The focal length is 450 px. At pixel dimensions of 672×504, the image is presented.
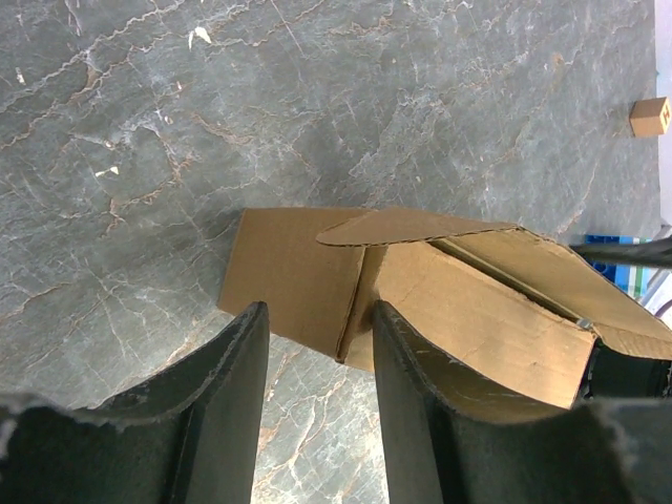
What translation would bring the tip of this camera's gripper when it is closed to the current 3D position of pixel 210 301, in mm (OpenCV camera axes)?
(-53, 4, 63)

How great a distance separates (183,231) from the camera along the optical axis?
7.89 inches

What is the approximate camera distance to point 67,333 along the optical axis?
0.17 meters

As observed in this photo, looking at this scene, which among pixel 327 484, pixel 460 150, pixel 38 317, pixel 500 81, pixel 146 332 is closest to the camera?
pixel 38 317

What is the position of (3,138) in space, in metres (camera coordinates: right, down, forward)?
(-0.117, -0.040, 0.156)

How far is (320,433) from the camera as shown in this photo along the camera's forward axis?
263 millimetres

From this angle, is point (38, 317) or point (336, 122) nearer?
point (38, 317)

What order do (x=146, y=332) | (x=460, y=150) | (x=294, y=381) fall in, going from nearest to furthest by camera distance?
(x=146, y=332), (x=294, y=381), (x=460, y=150)

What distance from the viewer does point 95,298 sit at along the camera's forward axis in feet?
0.59

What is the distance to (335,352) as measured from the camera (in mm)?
146

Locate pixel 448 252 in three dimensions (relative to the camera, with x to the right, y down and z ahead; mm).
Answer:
(42, 0, 172)

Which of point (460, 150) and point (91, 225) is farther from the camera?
point (460, 150)

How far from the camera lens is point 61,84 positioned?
0.17 metres

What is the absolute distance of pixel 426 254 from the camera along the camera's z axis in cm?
15.9

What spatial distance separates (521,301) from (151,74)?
0.608 ft

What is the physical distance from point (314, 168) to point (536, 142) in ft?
0.79

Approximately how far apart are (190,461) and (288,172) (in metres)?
0.19

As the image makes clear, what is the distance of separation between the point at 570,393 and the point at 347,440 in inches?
5.13

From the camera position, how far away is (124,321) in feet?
0.61

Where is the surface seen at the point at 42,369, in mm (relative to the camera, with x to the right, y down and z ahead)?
(-113, 45, 170)

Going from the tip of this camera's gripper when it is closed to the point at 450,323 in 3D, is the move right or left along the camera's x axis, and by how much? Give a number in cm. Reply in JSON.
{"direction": "right", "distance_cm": 5.0}

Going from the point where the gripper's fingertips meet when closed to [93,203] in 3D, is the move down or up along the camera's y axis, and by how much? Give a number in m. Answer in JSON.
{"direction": "up", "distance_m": 0.038}

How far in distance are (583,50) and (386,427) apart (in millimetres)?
456

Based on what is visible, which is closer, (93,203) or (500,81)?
(93,203)

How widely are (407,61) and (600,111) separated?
0.29 metres

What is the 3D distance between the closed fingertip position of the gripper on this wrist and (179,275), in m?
0.08

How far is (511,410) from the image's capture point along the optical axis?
0.207 ft
